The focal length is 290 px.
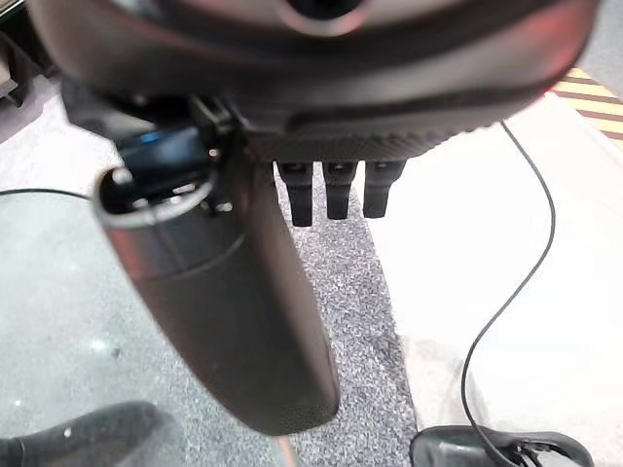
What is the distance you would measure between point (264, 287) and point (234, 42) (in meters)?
0.04

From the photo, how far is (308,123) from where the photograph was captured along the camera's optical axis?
44 millimetres

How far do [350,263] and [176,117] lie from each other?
0.53 m

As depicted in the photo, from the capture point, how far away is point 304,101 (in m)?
0.04

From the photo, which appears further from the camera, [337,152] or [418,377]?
[418,377]

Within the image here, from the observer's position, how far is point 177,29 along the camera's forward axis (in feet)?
0.11

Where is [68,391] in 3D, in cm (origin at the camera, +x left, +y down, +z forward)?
(41.8, 25.8, 50.9)

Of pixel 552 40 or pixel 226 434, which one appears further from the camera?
pixel 226 434

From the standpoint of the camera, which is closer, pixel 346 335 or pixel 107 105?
pixel 107 105

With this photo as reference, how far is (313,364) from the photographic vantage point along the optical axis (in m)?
0.07

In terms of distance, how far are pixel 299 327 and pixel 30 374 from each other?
73.3 centimetres

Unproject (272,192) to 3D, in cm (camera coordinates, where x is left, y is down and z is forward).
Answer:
(0.8, -1.1, 6.0)

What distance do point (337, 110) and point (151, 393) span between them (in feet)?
1.86

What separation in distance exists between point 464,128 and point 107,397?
63.2cm

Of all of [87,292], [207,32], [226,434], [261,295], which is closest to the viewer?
[207,32]

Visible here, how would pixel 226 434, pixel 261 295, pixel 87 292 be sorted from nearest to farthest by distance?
pixel 261 295
pixel 226 434
pixel 87 292

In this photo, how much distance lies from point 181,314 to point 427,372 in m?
0.50

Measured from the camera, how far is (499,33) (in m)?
0.04

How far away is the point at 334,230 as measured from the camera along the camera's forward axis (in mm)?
598

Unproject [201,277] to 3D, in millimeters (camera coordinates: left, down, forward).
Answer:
(19, 6, 52)

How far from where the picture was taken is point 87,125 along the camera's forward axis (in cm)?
4.3

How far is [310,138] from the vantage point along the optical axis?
50 millimetres

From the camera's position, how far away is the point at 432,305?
0.51 meters
